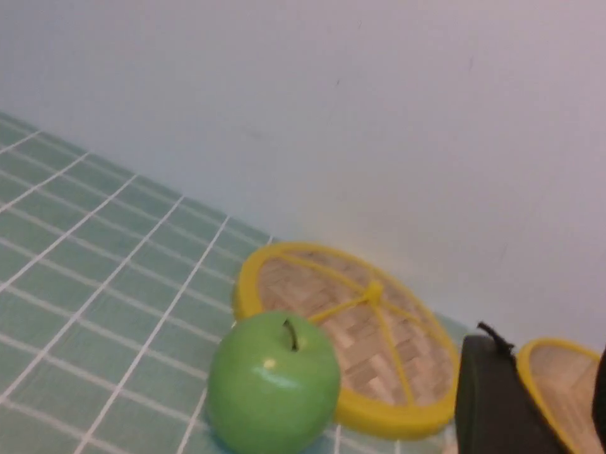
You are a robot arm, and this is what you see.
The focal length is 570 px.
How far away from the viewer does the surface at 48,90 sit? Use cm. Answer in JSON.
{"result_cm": 55.8}
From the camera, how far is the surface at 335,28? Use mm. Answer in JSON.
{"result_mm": 502}
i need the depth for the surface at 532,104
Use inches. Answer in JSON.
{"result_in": 19.2}
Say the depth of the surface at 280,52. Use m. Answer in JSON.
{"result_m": 0.518}
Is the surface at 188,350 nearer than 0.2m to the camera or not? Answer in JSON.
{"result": false}
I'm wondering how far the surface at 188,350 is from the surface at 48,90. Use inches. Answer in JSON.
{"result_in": 12.5}
